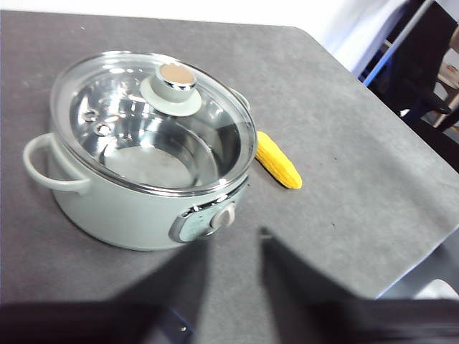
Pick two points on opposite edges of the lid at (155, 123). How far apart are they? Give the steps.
Actual span ≈ 23.8 cm
Opposite edges: (51, 106), (255, 140)
Apparent span = √((255 - 51)² + (140 - 106)²) = 207 px
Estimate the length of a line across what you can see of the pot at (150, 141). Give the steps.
Actual span ≈ 22.1 cm
Opposite edges: (51, 109), (240, 195)
Apparent span = √((240 - 51)² + (195 - 109)²) = 208 px
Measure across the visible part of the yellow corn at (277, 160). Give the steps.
Actual span ≈ 4.0 cm
Opposite edges: (267, 169), (284, 154)
Apparent span = √((284 - 267)² + (169 - 154)²) = 23 px
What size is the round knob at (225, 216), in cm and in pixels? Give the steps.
Actual span ≈ 3.5 cm
Opposite edges: (214, 228), (234, 207)
Apparent span = √((234 - 214)² + (228 - 207)²) = 29 px
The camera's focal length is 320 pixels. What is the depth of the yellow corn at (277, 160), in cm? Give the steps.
Depth = focal length · actual span / apparent span = 320 · 4.0 / 23 = 55.7 cm
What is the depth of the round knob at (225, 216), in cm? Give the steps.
Depth = focal length · actual span / apparent span = 320 · 3.5 / 29 = 38.6 cm
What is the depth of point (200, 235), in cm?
38.8
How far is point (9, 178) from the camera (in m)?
0.415
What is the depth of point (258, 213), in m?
0.523
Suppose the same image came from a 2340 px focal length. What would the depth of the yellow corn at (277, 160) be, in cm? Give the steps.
Depth = focal length · actual span / apparent span = 2340 · 4.0 / 23 = 407.0 cm
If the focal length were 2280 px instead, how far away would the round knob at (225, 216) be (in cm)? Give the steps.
Depth = focal length · actual span / apparent span = 2280 · 3.5 / 29 = 275.2 cm
